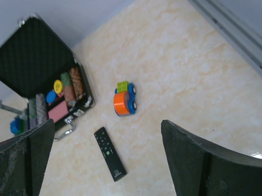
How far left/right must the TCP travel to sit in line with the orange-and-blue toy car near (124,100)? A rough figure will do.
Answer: 0.04m to the right
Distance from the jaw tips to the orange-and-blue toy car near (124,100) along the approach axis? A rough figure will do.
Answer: 0.22m
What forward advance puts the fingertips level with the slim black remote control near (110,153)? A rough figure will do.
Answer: 0.12m
